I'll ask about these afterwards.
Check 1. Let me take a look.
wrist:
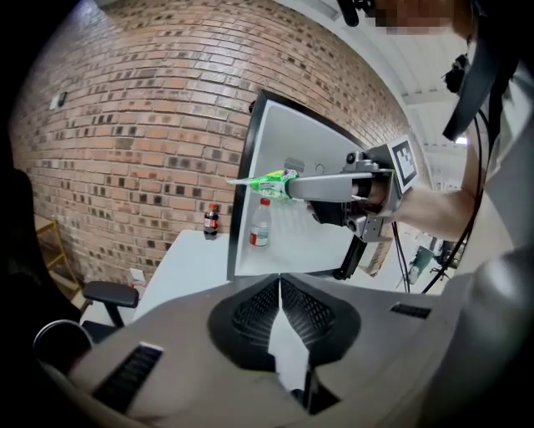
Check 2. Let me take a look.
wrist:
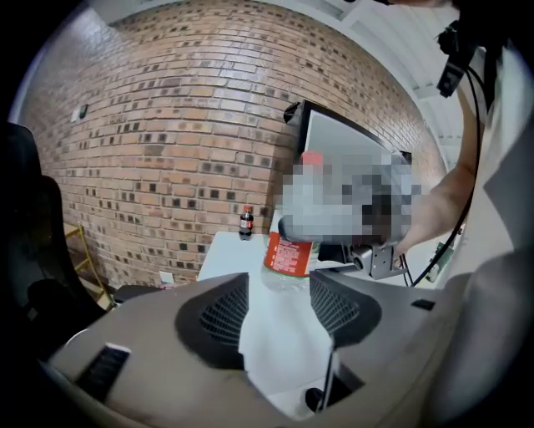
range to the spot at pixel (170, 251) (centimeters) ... 55.3
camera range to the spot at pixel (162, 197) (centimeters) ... 48.6
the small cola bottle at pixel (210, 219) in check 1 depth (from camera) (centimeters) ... 47.2
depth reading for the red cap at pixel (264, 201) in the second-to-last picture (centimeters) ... 38.0
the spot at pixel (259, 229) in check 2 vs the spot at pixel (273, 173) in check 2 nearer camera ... spot at pixel (273, 173) in check 2
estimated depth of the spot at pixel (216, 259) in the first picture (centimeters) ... 39.4
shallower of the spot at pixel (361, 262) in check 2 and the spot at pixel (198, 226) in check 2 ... spot at pixel (361, 262) in check 2
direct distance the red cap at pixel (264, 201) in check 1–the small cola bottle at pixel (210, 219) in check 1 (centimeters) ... 25.5
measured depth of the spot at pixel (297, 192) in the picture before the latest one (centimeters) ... 14.0
